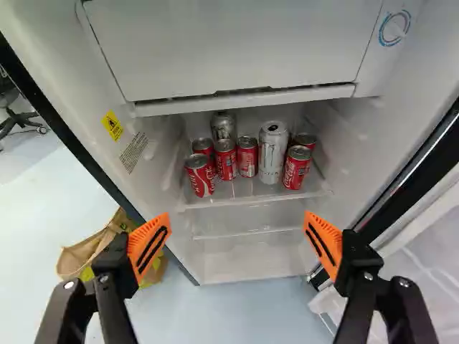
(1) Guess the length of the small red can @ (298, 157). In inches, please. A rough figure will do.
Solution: My estimate is 4 inches.
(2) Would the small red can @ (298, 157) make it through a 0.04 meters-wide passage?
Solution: No
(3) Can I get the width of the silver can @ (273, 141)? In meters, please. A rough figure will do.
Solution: roughly 0.06 meters
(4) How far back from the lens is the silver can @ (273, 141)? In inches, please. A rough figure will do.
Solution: Around 14 inches.
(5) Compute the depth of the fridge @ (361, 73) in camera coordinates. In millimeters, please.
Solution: 239 millimeters or so.
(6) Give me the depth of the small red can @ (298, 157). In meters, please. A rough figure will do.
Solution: Roughly 0.37 meters.
